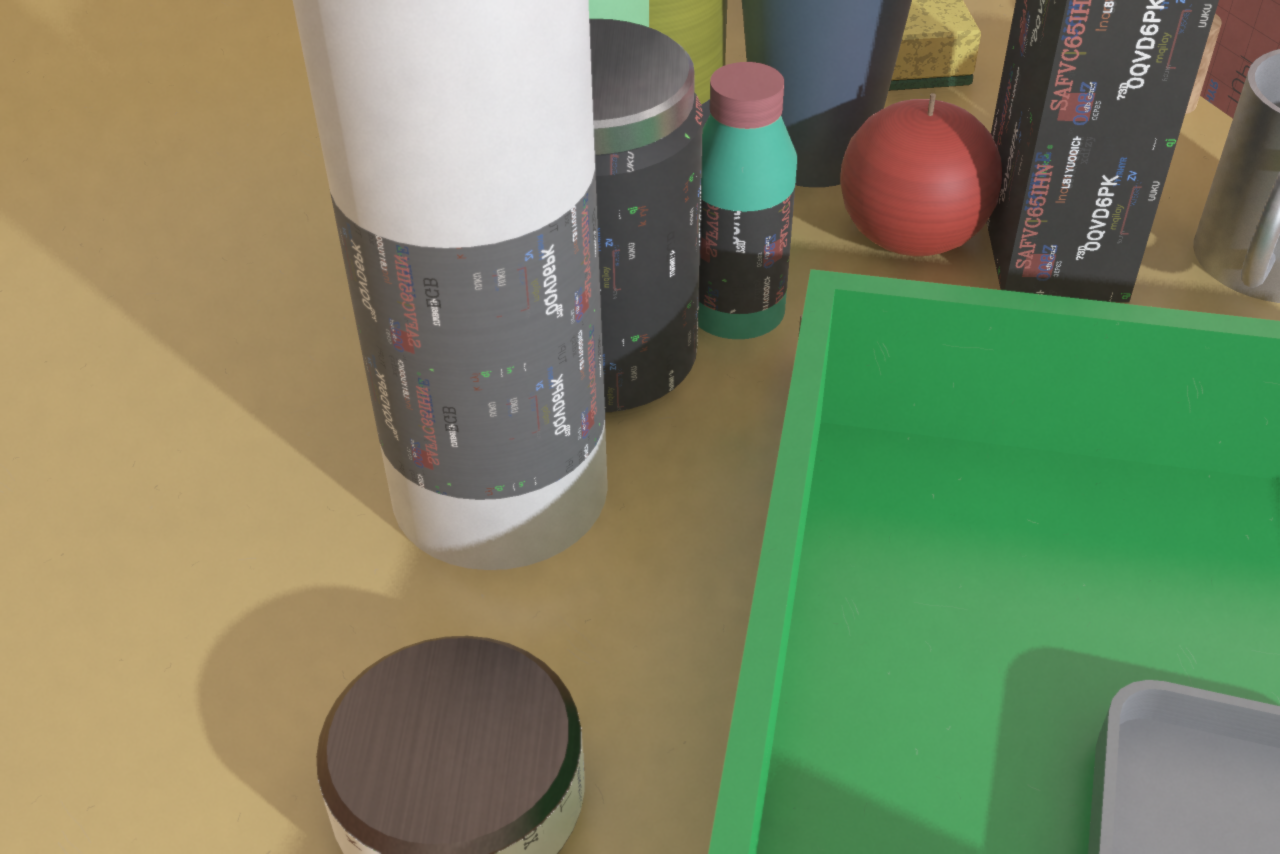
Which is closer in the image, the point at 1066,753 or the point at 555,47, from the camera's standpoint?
the point at 555,47

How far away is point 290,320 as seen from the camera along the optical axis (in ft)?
2.155

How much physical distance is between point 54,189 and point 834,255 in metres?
0.402

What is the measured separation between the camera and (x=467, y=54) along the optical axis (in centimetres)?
39.5

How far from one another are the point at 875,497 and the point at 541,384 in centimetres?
15.7

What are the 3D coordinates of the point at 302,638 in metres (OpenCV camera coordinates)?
(-0.125, 0.078, 0.526)

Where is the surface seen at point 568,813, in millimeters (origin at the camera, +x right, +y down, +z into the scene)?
(-23, 123, 453)

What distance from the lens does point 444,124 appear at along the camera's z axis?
40.9 centimetres

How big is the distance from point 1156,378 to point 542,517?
9.57 inches

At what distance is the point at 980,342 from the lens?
0.555m

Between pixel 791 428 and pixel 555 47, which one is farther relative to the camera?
pixel 791 428

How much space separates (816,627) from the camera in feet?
1.716

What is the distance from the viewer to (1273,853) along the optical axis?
0.453m

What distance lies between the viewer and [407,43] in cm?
39.1

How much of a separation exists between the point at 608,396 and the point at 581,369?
9.3 cm

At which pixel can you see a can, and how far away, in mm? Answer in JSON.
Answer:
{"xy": [453, 753], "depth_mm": 449}

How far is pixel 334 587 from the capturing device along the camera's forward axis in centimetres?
54.3
